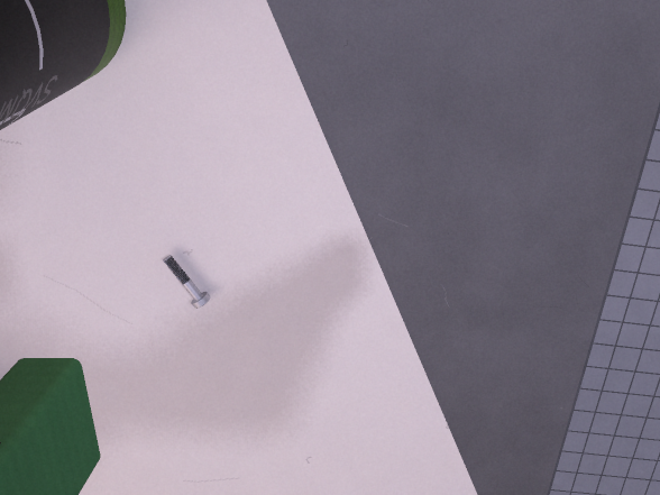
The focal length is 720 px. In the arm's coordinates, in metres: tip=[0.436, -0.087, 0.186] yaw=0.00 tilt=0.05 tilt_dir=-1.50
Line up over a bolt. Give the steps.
Bolt: pixel (188, 283)
Spot straight below the gripper: (412, 98)
Offset right in the image ≈ -0.090 m
Offset up in the image ≈ -0.074 m
Image right, in the arm's axes = (cos(yaw), sin(yaw)) = (cos(0.00), sin(0.00)) = (1.000, 0.000)
Image up, in the arm's axes = (-sin(yaw), cos(yaw)) = (0.000, 1.000)
Move = offset right × image right + offset up × image up = -0.090 × (1.000, 0.000) + (-0.074) × (0.000, 1.000) = (-0.090, -0.074) m
Target = tip + move = (0.436, -0.087) + (-0.090, -0.074) = (0.346, -0.161) m
Distance to move = √((-0.090)² + (-0.074)²) = 0.117 m
Lined up to begin with (within 0.02 m)? 0.117 ≥ 0.02, so no
